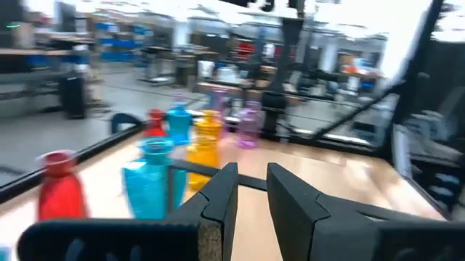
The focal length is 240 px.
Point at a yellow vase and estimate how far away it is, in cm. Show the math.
Location: (208, 124)
Edges: (195, 125), (221, 125)
Size in pixels = 221 - 195 = 26 px
Real size ≈ 6.8 cm
Depth = focal length * real size / size in pixels = 240 * 6.8 / 26 = 62.8 cm
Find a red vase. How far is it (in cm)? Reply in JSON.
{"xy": [62, 201], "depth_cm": 28.0}
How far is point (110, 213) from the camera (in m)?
0.355
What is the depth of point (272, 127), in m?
0.757
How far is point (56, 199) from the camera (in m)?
0.276
